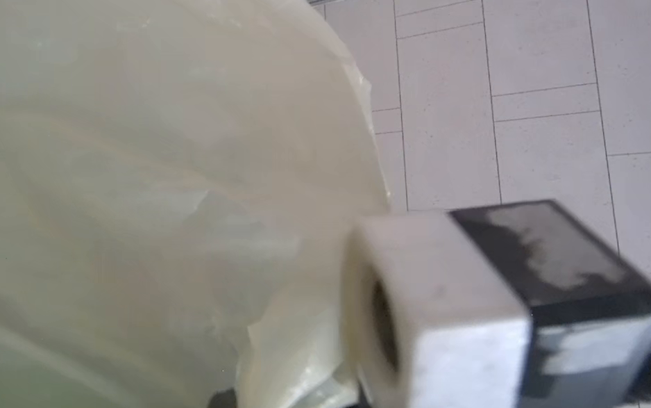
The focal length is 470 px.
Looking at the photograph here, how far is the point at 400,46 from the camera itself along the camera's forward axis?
0.810 meters

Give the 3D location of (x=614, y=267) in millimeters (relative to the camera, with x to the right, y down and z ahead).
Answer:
(51, 10, 98)

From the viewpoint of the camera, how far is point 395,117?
0.817 meters

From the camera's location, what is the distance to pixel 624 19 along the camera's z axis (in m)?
0.734

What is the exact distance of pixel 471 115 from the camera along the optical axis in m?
0.787

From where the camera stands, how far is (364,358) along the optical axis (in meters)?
0.094

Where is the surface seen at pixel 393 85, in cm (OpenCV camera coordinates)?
(11.1, -19.2, 81.8)

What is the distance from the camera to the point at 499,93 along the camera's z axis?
77.4 cm

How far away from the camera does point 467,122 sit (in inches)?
31.04

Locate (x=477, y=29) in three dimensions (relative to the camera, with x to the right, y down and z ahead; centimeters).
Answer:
(23.8, -26.5, 78.0)

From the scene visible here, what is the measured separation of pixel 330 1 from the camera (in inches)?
32.69

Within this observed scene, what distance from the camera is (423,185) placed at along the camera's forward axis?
2.644 ft
